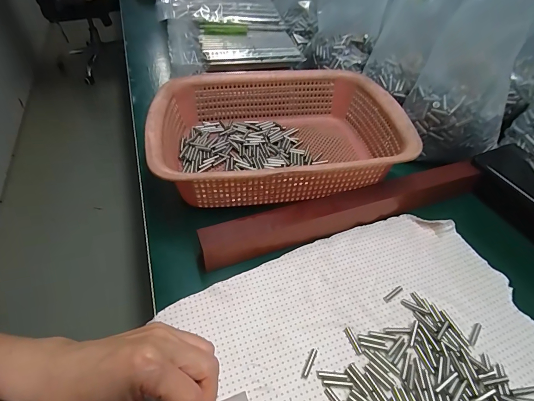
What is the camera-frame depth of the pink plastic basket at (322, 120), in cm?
40.2
